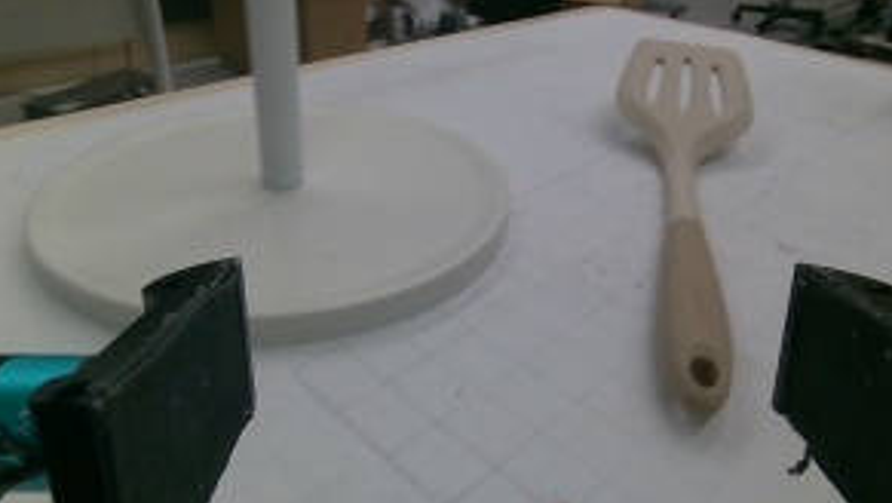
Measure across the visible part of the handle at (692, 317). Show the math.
True size: about 2.1 cm
Edges: (660, 317), (724, 317)
Size in pixels = 724 - 660 = 64 px
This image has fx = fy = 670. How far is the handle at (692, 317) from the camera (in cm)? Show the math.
Distance = focal length * true size / size in pixels = 670 * 2.1 / 64 = 22.0 cm
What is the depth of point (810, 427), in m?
0.090
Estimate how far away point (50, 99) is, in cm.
201.2
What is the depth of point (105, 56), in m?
2.115
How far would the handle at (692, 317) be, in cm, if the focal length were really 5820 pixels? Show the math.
Distance = focal length * true size / size in pixels = 5820 * 2.1 / 64 = 191.0 cm
